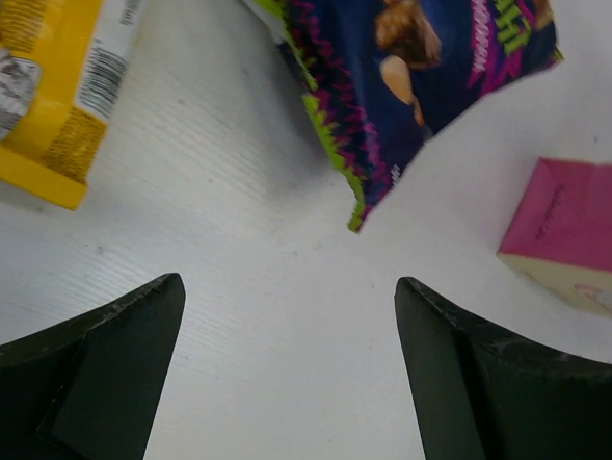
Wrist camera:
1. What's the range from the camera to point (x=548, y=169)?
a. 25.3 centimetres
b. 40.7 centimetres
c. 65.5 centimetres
b
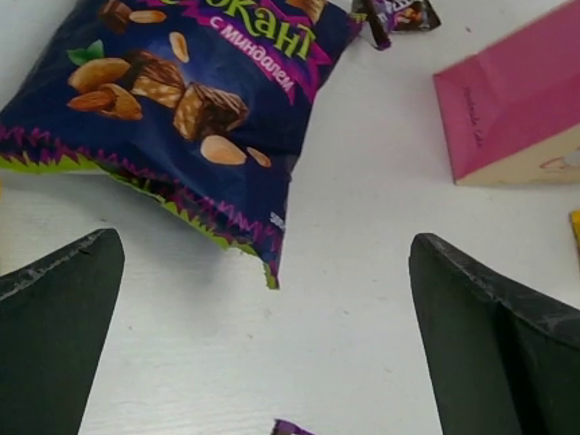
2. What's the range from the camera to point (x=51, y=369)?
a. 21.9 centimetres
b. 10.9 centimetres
b
